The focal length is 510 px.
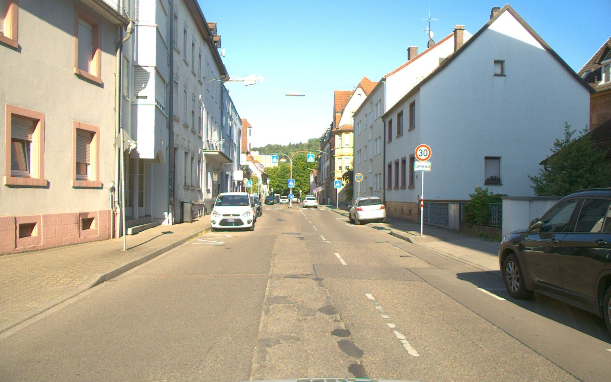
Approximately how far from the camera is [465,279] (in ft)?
31.4

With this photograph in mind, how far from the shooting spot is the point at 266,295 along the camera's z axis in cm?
749

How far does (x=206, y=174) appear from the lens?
3651 centimetres

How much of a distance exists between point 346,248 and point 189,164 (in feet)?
53.9

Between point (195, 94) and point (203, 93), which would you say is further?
point (203, 93)

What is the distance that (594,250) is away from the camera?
5.87 metres

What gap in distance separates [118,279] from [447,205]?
16.1 m

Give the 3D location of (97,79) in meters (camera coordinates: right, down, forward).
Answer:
(-6.30, -3.06, 15.20)

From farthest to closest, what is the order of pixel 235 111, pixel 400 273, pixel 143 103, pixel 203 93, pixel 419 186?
pixel 235 111, pixel 203 93, pixel 419 186, pixel 143 103, pixel 400 273

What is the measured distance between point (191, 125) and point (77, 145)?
49.6 ft

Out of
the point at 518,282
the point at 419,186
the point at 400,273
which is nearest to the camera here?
the point at 518,282

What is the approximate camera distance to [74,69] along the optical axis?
555 inches

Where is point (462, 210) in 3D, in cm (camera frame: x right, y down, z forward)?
(607, 87, 2057)

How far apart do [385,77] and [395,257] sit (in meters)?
26.4

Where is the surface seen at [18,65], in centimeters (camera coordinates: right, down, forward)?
(-676, -271, 1190)

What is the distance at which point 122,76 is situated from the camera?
668 inches

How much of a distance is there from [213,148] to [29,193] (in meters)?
26.1

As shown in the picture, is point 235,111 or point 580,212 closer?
point 580,212

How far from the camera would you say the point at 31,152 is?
12724 millimetres

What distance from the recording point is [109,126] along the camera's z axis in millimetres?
16082

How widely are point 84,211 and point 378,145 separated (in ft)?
95.7

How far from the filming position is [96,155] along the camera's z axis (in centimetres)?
1532

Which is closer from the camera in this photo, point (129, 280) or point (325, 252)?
point (129, 280)
